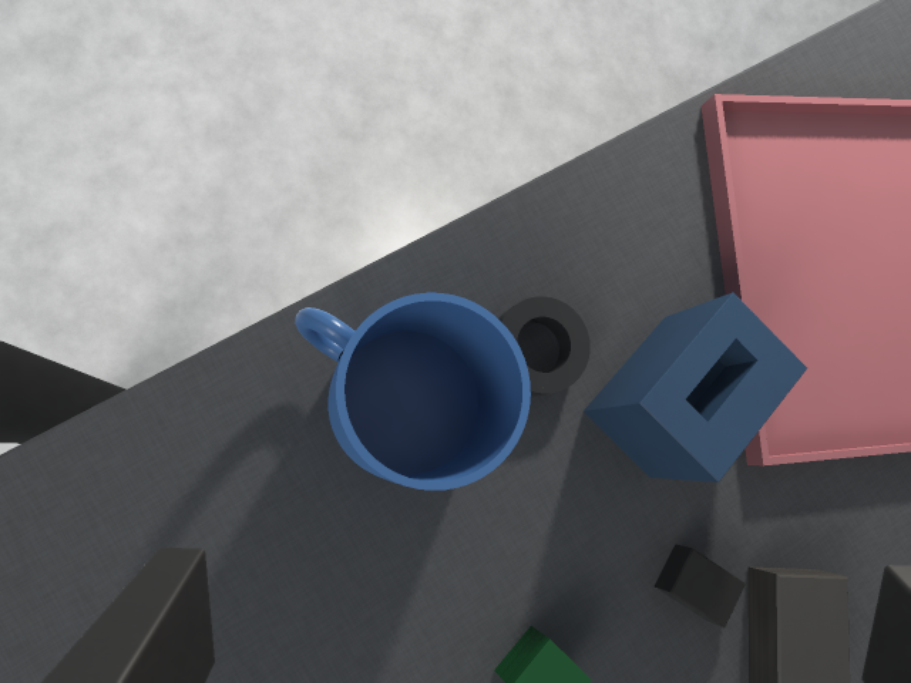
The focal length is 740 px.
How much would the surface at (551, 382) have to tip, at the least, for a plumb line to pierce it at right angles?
Around 0°.
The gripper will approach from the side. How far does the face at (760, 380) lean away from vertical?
Around 90°.
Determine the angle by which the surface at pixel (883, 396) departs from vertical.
Around 90°.
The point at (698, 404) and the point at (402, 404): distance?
Around 161 millimetres.
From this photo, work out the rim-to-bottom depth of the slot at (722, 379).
Around 30 millimetres.
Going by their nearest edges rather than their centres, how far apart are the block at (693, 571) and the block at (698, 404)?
Around 41 millimetres.
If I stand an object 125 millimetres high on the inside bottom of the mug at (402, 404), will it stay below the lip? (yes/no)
No.
